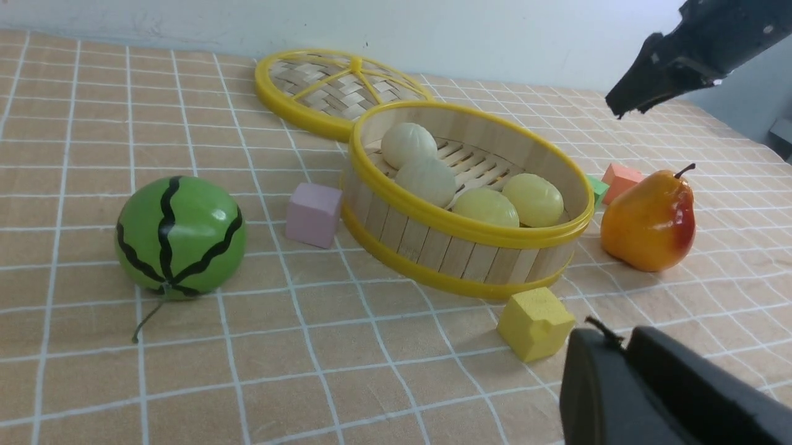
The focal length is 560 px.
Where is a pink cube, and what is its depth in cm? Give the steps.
Position in the image: (314, 201)
Endpoints: (305, 243), (320, 184)
Apparent size = √((320 − 305)² + (243 − 184)²) = 61 px
True size ≈ 4.7 cm
Distance = focal length × true size / apparent size = 560 × 4.7 / 61 = 43.1 cm
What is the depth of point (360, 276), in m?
0.422
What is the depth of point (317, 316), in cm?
37.7
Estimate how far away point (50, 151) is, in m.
0.451
